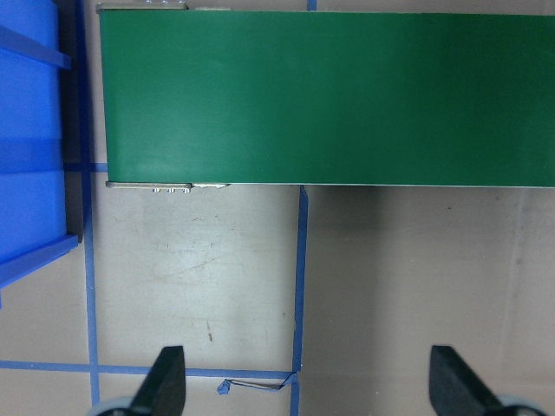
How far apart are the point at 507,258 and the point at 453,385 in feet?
1.27

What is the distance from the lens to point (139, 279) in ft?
1.51

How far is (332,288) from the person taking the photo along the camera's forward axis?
1.512 ft

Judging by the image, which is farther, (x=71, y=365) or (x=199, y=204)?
(x=71, y=365)

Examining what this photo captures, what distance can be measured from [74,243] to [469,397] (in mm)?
431

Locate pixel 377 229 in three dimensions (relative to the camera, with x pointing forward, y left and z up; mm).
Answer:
(450, -109, -22)

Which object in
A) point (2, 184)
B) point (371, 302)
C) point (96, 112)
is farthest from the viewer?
point (371, 302)

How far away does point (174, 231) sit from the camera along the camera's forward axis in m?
0.45

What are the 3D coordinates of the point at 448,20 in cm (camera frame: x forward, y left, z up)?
(35.3, -14.9, 16.7)

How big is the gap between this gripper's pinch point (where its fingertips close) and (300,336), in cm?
32.3

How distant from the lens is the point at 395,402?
1.584 feet

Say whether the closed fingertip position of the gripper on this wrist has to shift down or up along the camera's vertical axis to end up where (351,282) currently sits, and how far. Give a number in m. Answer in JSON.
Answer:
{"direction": "down", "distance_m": 0.025}

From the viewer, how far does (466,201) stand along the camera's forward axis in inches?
17.48

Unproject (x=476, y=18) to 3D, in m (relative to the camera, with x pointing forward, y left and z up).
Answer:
(0.353, -0.173, 0.169)

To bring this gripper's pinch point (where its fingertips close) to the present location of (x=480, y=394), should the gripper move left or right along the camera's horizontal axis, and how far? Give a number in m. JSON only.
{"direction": "right", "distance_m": 0.044}

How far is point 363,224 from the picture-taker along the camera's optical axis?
17.68 inches

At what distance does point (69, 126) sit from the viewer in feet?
1.42

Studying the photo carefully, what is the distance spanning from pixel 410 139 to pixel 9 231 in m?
0.36

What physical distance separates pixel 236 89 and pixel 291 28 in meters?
0.07

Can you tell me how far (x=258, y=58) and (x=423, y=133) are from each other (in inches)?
6.45

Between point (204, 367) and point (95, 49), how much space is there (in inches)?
14.72

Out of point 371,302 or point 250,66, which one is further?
point 371,302

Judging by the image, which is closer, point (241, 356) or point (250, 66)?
point (250, 66)

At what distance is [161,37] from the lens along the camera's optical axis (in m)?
0.35

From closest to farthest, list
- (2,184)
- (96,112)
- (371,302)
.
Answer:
(2,184) < (96,112) < (371,302)

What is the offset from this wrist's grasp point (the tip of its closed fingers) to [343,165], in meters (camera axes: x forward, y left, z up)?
(0.210, -0.047, 0.098)

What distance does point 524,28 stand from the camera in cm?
35.5
